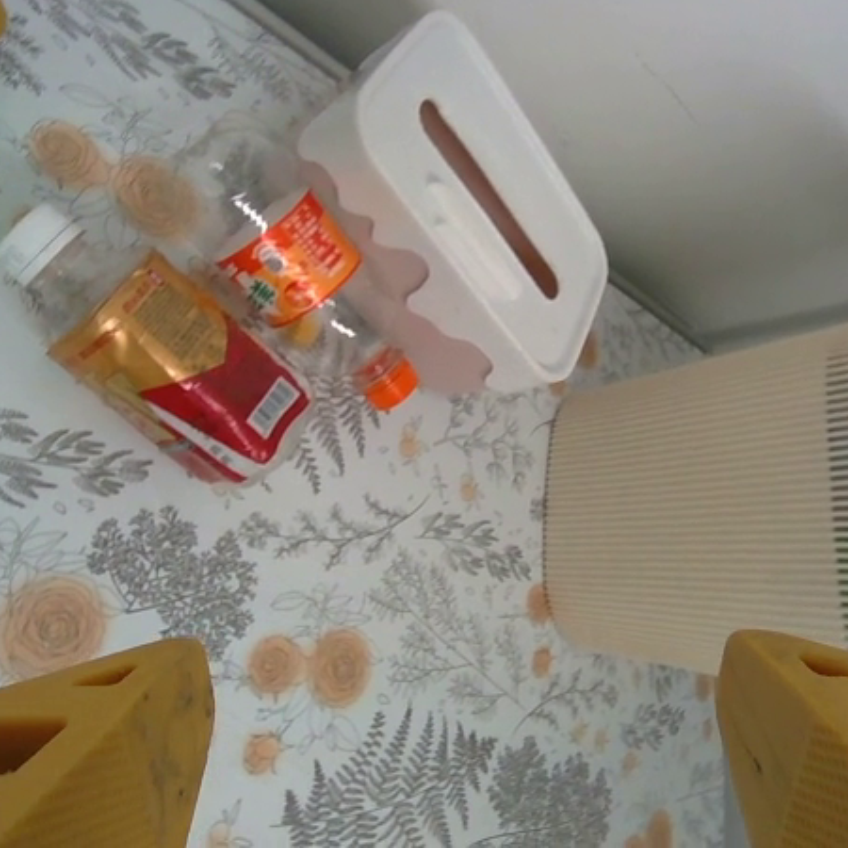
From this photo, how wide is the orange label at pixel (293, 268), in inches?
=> ~2.1 inches
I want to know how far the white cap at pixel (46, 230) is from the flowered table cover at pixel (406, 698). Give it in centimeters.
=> ~30.0 centimeters
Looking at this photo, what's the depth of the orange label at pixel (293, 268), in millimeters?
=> ~335 millimeters
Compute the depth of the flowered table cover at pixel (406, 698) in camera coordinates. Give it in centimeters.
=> ~41.7 centimeters
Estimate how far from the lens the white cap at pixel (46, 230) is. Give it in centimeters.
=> ~27.2 centimeters
